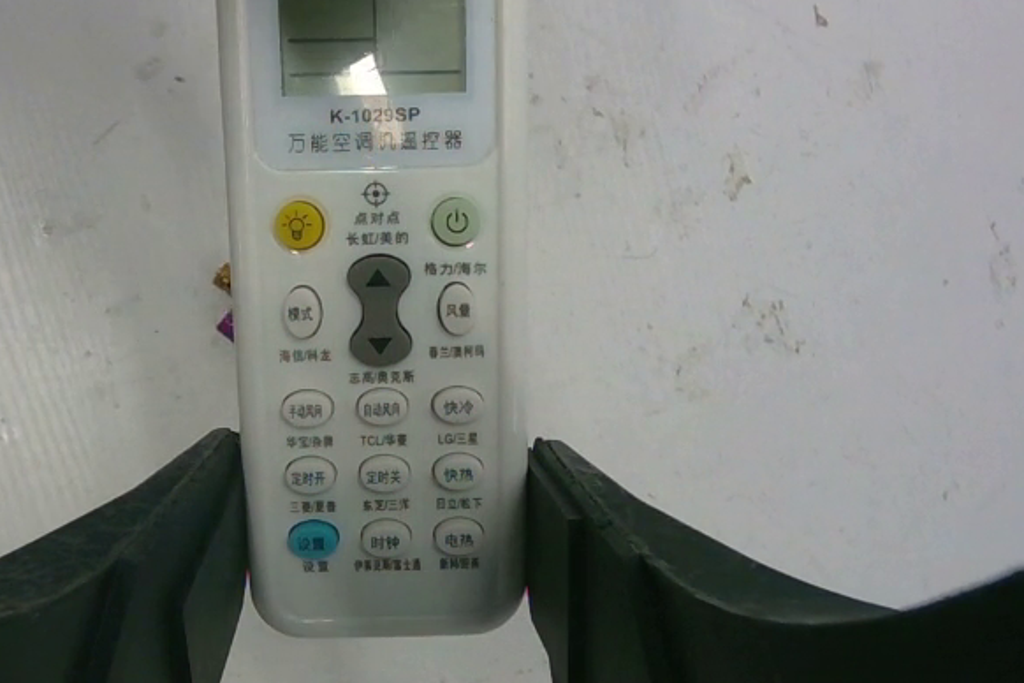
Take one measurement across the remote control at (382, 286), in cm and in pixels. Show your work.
Actual size: about 4.7 cm
Edges: (232, 287), (521, 286)
Size in the image = sqrt((521 - 232)^2 + (287 - 286)^2) = 289 px
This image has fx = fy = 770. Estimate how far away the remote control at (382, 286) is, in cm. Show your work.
Distance from the camera = focal length * actual size / size in the image = 770 * 4.7 / 289 = 12.5 cm
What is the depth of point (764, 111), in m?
0.353
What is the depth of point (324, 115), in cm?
11.9
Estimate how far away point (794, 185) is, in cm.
35.5
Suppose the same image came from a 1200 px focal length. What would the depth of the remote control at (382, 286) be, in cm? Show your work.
Distance from the camera = focal length * actual size / size in the image = 1200 * 4.7 / 289 = 19.5 cm
